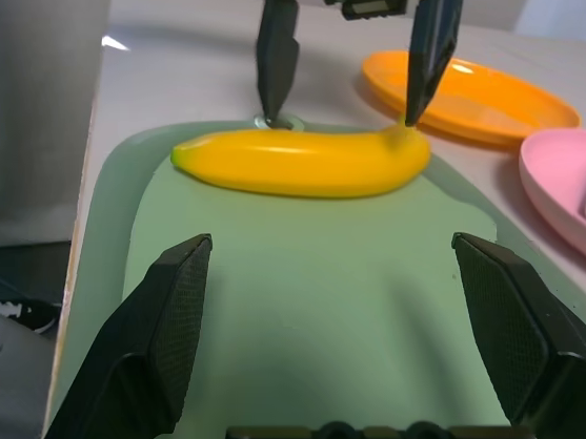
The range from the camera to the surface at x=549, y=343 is 7.4 cm.
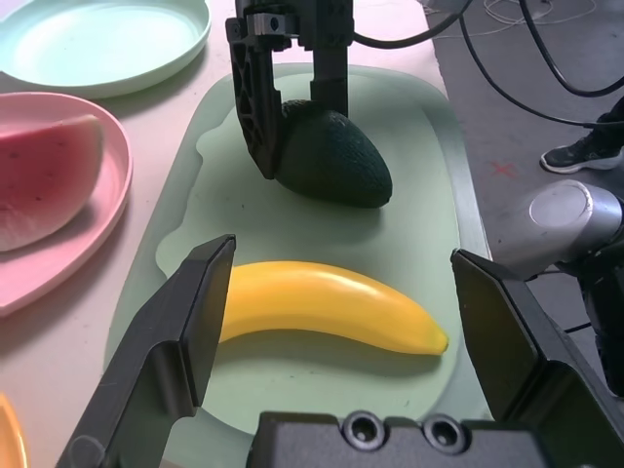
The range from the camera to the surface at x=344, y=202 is 24.7 cm.
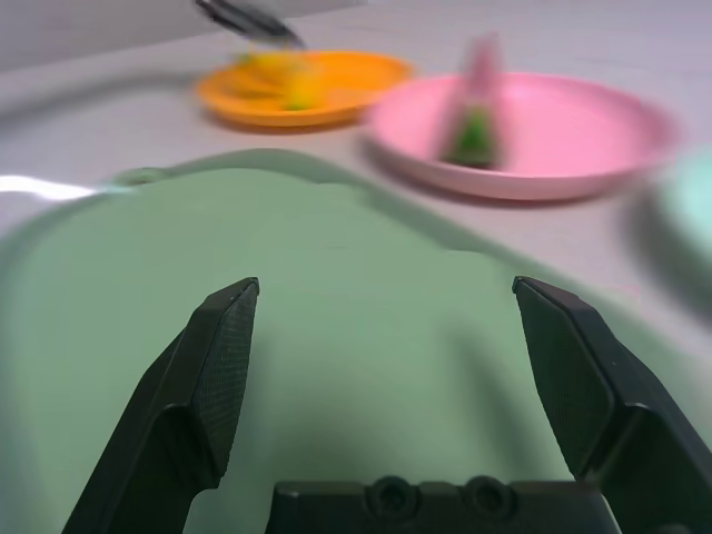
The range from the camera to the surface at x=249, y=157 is 29.3 cm.
